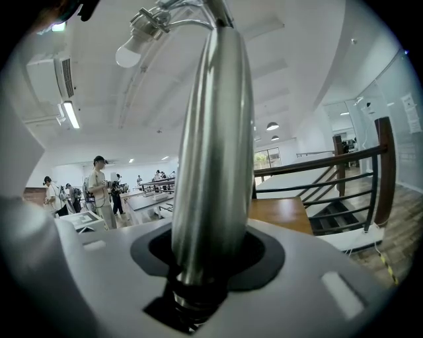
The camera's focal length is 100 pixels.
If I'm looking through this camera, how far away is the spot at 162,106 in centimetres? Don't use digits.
two hundred ninety-eight centimetres

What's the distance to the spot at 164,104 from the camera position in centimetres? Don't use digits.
two hundred ninety-one centimetres

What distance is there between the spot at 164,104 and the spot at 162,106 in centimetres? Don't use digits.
eleven centimetres

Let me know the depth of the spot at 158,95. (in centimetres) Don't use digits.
two hundred forty-eight centimetres

